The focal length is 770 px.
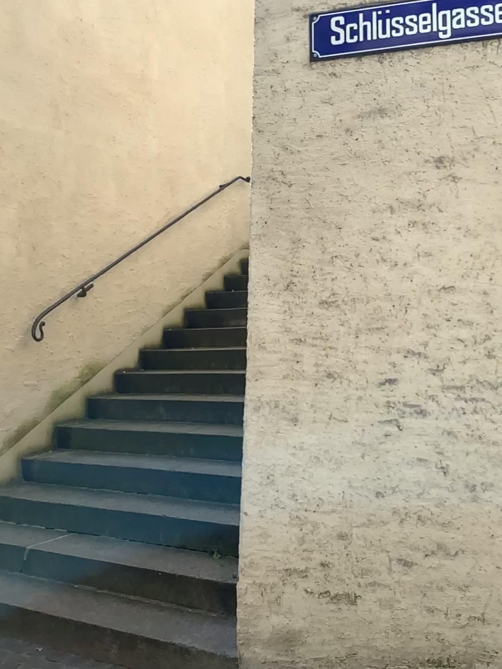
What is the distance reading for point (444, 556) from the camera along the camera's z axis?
2983 millimetres

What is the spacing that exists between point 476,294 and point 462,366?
0.29 metres

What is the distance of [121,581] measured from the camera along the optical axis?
3960mm

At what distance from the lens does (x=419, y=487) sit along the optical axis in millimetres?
3024

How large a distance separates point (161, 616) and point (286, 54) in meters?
2.59

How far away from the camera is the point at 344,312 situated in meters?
3.14

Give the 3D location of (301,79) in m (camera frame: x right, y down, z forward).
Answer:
(0.22, -1.10, 3.26)

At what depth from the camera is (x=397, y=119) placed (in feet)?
10.3

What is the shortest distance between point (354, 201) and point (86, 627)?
7.85 ft

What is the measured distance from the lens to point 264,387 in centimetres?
319

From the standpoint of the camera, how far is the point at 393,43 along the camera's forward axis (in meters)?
3.15

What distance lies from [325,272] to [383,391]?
54 cm

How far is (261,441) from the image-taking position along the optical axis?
10.4 feet

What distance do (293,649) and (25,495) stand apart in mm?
2355

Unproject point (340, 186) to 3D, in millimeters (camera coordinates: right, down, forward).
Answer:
(374, -616, 3181)

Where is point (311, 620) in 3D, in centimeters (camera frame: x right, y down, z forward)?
(24, 114, 310)

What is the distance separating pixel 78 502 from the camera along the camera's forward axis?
185 inches
